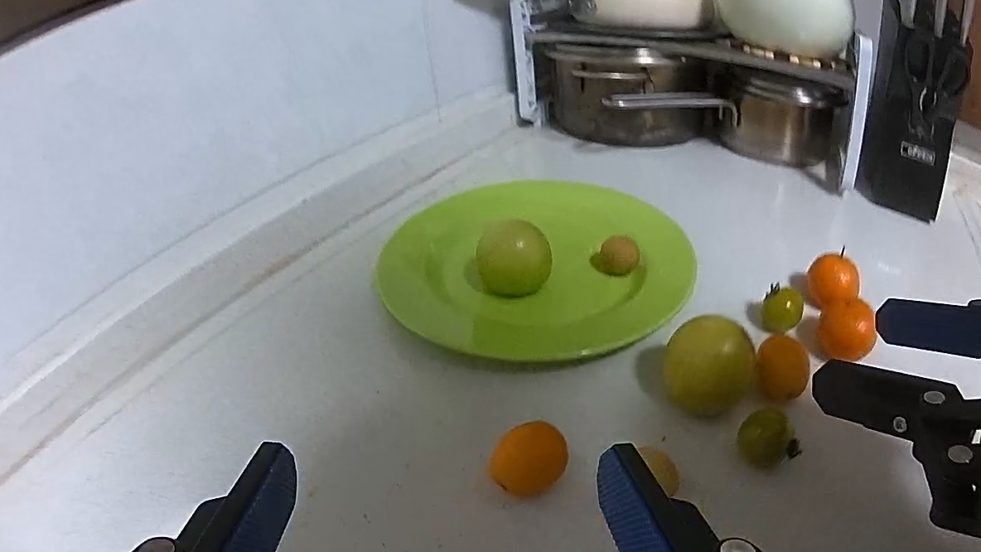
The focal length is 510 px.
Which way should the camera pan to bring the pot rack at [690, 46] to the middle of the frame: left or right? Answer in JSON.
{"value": "right"}
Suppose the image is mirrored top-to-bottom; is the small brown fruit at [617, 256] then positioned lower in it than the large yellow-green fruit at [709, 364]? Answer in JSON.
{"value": "yes"}
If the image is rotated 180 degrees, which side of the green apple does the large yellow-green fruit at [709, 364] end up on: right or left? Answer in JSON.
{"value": "left"}
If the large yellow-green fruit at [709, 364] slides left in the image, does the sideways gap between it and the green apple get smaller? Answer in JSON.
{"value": "yes"}
